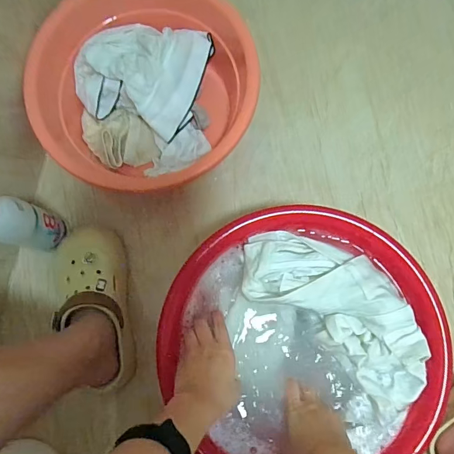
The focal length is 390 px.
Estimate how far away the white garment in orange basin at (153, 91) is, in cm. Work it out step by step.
Endpoints: (74, 63), (208, 63)
Real size: about 21.2 cm
Size in pixels = 208 - 74 = 134 px
Depth = focal length * real size / size in pixels = 390 * 21.2 / 134 = 61.7 cm
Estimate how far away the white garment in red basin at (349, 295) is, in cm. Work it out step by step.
Endpoints: (248, 238), (423, 390)
Real size: about 30.0 cm
Size in pixels = sqrt((423 - 248)^2 + (390 - 238)^2) = 232 px
Depth = focal length * real size / size in pixels = 390 * 30.0 / 232 = 50.4 cm
